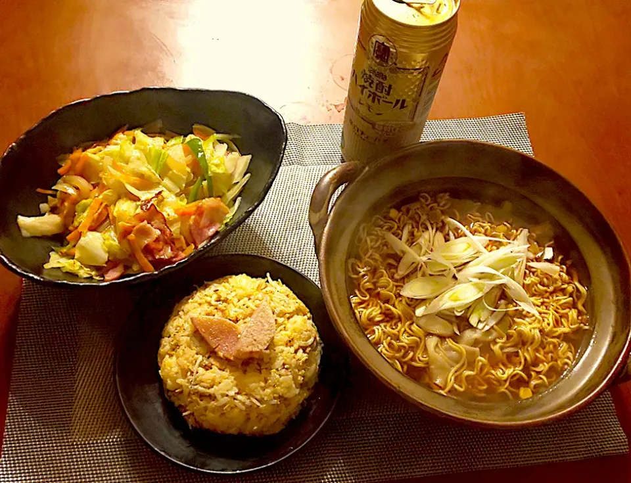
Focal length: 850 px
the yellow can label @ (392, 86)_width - 6.6 centimetres
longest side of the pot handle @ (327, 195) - 6.7 centimetres
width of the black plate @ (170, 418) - 15.9 centimetres
